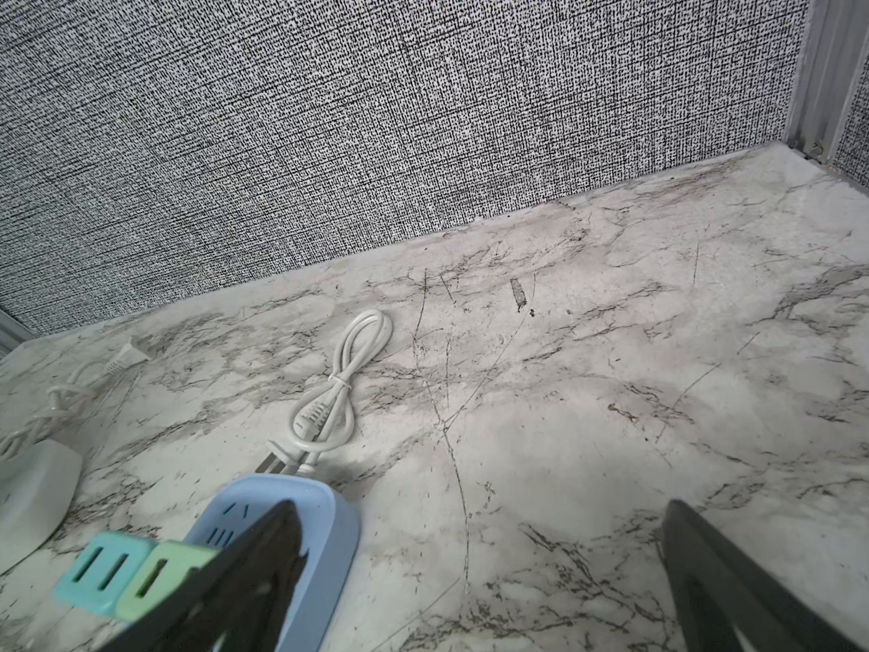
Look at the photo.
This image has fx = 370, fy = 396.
- Would shifting the gripper to the left, as the camera sees it, shrink its sideways misalignment with the green plug located at (163, 565)?
- yes
- If a cloth were dragged sideways across the view toward the left, which would be the final one it met, the green plug located at (163, 565) or the blue socket block located at (326, 510)?
- the green plug
- Sweeping the teal plug located at (98, 571) farther from the blue socket block located at (326, 510): fingers go on which side of the teal plug located at (98, 571), left or right, in the camera view?
- right
- Assuming grippers parked at each side edge of the image and the closer one picks things up, will the left gripper pick up the teal plug located at (98, 571)?
- yes
